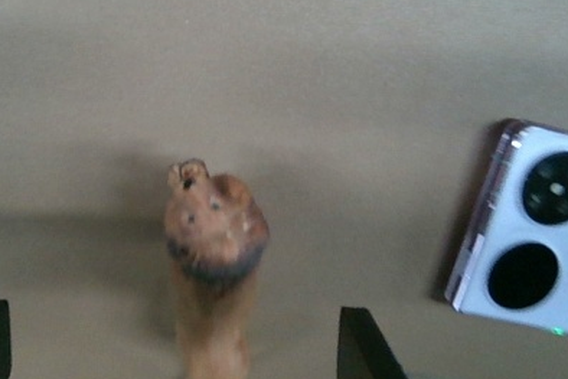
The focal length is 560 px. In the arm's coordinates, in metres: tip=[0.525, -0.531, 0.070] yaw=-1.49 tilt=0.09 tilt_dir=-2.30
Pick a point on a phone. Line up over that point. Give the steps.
Phone: at (567, 219)
Where the gripper would land: (175, 309)
Gap right in the picture ≈ 0.160 m
Gap up in the picture ≈ 0.012 m
Picture right, in the arm's axes = (cos(yaw), sin(yaw)) = (cos(-1.49), sin(-1.49)) = (0.081, -0.997)
Picture up, in the arm's axes = (-sin(yaw), cos(yaw)) = (0.997, 0.081)
Move = gap right * picture right + gap up * picture up = 0.160 * (0.081, -0.997) + 0.012 * (0.997, 0.081) = (0.025, -0.159) m
Target = tip + move = (0.525, -0.531) + (0.025, -0.159) = (0.550, -0.690) m
Distance to move = sqrt(0.025^2 + (-0.159)^2) = 0.161 m
Lined up to begin with (within 0.02 m)? 0.161 >= 0.02, so no
